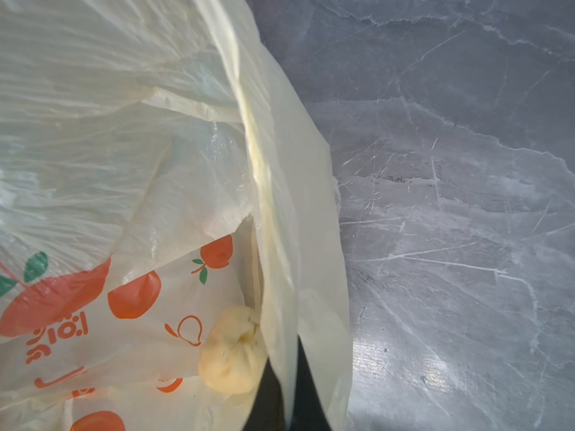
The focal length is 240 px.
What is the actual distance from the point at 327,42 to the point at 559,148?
24.6 centimetres

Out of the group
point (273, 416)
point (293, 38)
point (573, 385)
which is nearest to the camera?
point (273, 416)

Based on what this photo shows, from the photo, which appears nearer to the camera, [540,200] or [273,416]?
[273,416]

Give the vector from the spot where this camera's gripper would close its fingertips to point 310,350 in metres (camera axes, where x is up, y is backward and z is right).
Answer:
(-0.032, -0.061, 0.014)

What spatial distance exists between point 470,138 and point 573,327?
0.581ft

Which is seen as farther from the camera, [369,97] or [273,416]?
[369,97]

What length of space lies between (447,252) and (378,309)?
0.289ft

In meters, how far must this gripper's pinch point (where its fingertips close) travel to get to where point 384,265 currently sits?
0.194

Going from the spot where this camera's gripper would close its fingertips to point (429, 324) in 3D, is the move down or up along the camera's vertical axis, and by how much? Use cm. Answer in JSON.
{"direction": "down", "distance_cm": 5.3}

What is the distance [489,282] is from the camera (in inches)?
9.12

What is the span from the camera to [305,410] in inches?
2.44

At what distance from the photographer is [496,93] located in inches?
9.10

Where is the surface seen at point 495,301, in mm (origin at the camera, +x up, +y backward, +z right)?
(-76, -230, 196)

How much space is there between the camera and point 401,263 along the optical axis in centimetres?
25.5

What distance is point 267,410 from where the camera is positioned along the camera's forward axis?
62 millimetres

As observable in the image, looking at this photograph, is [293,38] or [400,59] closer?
[400,59]

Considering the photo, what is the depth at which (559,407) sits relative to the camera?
216 millimetres

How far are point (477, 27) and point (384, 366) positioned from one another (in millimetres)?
334

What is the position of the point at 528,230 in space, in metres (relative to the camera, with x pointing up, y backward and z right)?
(-0.013, -0.223, 0.221)

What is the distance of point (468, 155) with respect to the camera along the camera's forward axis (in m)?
0.237

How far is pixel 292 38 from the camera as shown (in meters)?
0.294

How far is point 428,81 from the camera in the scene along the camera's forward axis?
249mm

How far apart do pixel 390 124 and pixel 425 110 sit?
0.117ft

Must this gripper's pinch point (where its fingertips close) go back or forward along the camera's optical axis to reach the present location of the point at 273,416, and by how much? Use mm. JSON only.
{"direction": "back", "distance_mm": 35}

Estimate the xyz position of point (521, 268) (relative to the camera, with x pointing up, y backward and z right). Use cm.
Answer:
(-4.6, -22.4, 21.6)

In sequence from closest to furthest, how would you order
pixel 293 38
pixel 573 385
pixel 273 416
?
pixel 273 416
pixel 573 385
pixel 293 38
